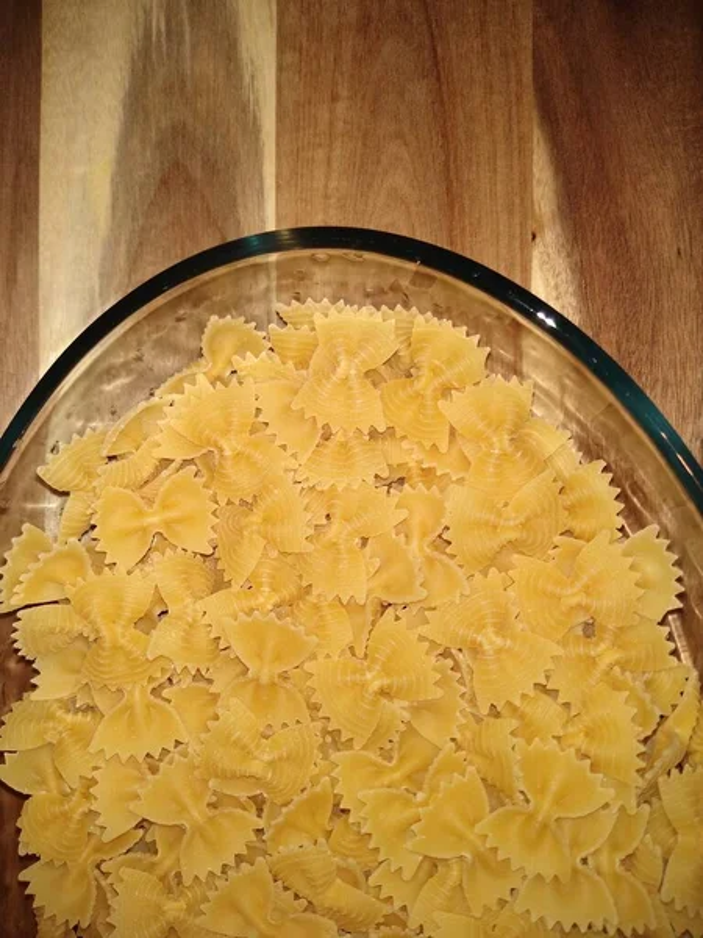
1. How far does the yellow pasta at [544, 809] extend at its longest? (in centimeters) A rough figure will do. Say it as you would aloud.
Four centimetres
